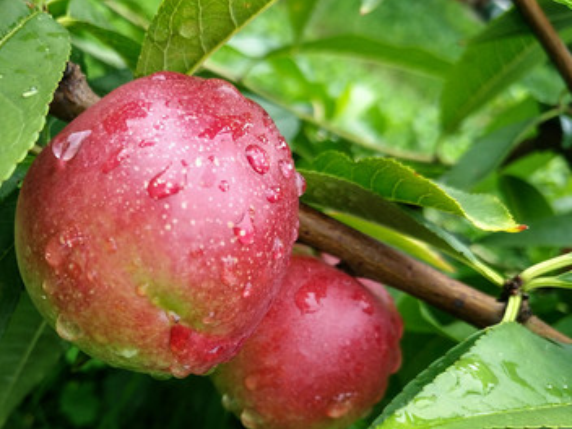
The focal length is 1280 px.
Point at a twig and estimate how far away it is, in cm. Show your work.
Pixel: (72, 95)
Endpoints: (64, 119), (80, 69)
Size in the image = √((80 − 64)² + (119 − 69)²) = 52 px
Real size ≈ 1.2 cm
Depth = focal length × real size / size in the image = 1280 × 1.2 / 52 = 29.5 cm
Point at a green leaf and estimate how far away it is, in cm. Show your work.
Pixel: (413, 189)
Endpoints: (314, 160), (520, 228)
Size in the image = √((520 − 314)² + (228 − 160)²) = 217 px
Real size ≈ 4.9 cm
Depth = focal length × real size / size in the image = 1280 × 4.9 / 217 = 28.9 cm
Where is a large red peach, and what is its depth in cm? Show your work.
Pixel: (160, 223)
Endpoints: (98, 356), (228, 83)
Size in the image = √((228 − 98)² + (356 − 83)²) = 302 px
Real size ≈ 6.1 cm
Depth = focal length × real size / size in the image = 1280 × 6.1 / 302 = 25.9 cm
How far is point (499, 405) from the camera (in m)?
0.25
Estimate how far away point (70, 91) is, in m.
0.29
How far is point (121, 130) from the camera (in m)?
0.26
